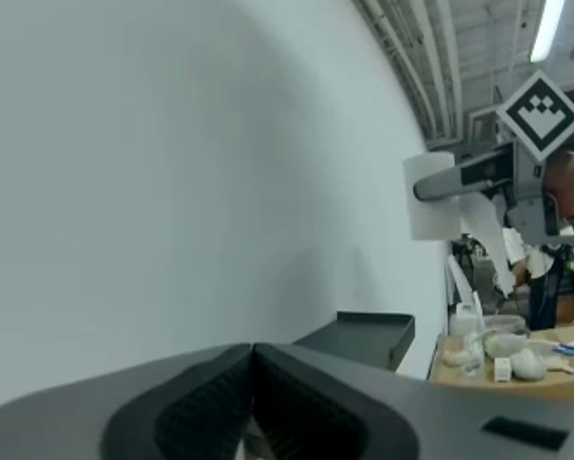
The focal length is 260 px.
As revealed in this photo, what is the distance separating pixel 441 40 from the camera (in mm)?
1445

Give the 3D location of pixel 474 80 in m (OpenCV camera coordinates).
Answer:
(1.928, -1.458, 2.162)

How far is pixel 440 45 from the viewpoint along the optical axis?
1.50m

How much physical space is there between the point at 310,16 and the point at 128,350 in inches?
23.77

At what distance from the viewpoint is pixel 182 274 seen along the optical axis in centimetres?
14.4

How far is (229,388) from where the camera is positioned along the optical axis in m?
0.09

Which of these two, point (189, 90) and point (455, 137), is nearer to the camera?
point (189, 90)

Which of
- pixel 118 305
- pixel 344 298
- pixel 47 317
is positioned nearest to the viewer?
pixel 47 317

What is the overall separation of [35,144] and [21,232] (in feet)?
0.14

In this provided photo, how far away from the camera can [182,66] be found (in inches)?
6.43

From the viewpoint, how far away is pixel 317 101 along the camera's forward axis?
0.36 m

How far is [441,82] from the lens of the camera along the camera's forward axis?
1824mm

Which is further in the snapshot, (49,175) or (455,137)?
(455,137)

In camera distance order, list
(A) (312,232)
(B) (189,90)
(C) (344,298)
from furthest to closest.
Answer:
(C) (344,298) → (A) (312,232) → (B) (189,90)

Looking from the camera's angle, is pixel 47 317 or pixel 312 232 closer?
pixel 47 317

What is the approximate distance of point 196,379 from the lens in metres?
0.07

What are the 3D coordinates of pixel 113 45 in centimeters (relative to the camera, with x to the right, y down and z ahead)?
(-10.5, -11.6, 11.9)

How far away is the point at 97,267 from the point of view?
10.4cm

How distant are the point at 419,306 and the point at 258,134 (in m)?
0.80

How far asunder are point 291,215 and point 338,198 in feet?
0.41

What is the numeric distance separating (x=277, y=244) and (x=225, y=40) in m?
0.20

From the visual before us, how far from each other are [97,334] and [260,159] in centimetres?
17.9

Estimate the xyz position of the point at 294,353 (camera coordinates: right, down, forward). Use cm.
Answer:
(0.4, 4.9, 9.8)
